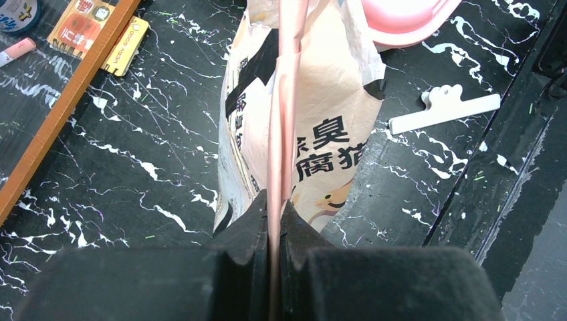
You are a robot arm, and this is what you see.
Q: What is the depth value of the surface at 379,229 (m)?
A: 0.365
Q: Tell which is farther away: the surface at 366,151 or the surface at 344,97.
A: surface at 366,151
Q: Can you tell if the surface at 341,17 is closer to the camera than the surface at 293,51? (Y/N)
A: N
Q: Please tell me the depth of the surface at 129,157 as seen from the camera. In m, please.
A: 0.365
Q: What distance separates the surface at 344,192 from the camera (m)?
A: 0.239
